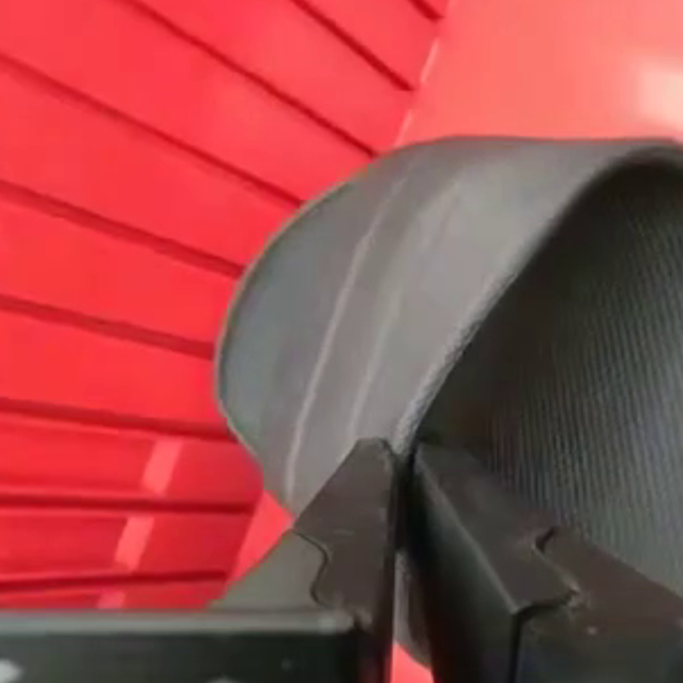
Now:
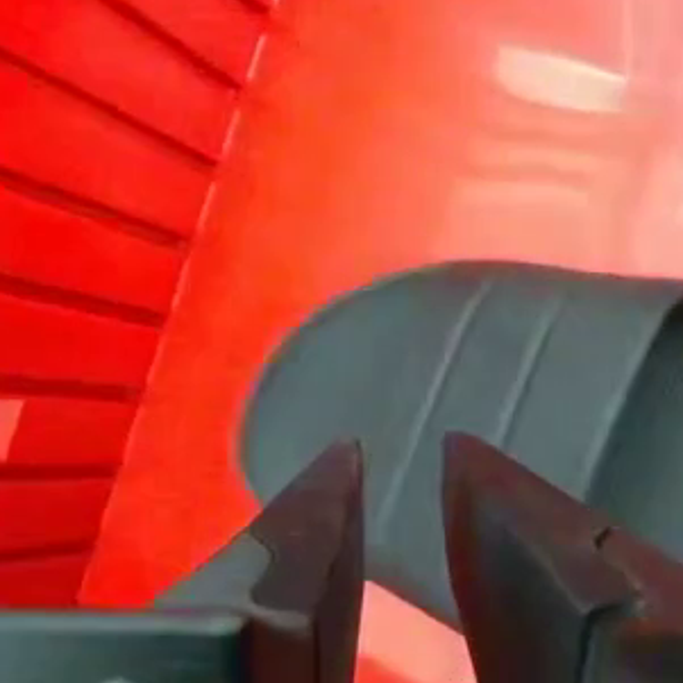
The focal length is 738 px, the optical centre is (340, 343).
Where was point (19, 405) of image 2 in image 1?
[177, 446]
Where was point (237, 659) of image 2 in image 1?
on the gripper
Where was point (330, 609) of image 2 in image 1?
on the gripper
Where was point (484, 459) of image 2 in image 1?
on the gripper
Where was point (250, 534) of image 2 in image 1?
on the gripper
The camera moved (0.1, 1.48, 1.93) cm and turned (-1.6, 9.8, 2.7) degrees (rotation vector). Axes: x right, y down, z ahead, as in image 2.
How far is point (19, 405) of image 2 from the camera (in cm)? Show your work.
In image 1: (177, 446)
Lens distortion: small
Corrected for the turn = (177, 446) rotated by (1.6, -9.8, -2.7) degrees = (44, 441)
Shift in y = 441 - 405 = 36 px
Pixels from centre = 441 - 343 = 98 px
Depth = (focal length * move down - pixels from centre * move ahead) / shift = (738 * 1.48 - 98 * 1.93) / 36 = (1092.24 - 189.14) / 36 = 903.1 / 36 = 25.1 cm
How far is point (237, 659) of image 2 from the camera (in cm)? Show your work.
In image 1: it moves with the camera, so can't triangulate
Depth ~ 3.4 cm
